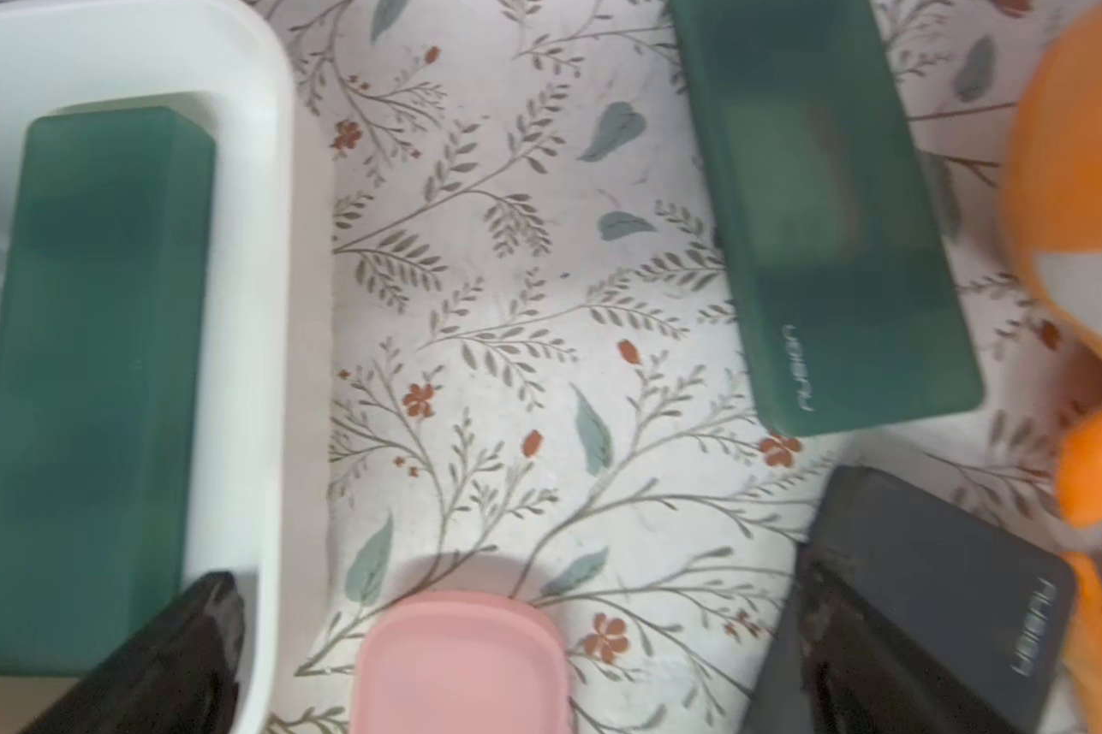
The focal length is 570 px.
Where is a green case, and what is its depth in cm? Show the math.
Location: (842, 282)
Endpoints: (709, 185), (911, 141)
Apparent span = √((911 − 709)² + (185 − 141)²) = 207 px
Actual span ≈ 7.4 cm
Depth = focal length × actual span ÷ apparent span = 570 × 7.4 ÷ 207 = 20.4 cm
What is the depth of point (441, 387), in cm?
23.2
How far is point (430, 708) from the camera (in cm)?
20.2
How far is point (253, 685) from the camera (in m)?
0.15
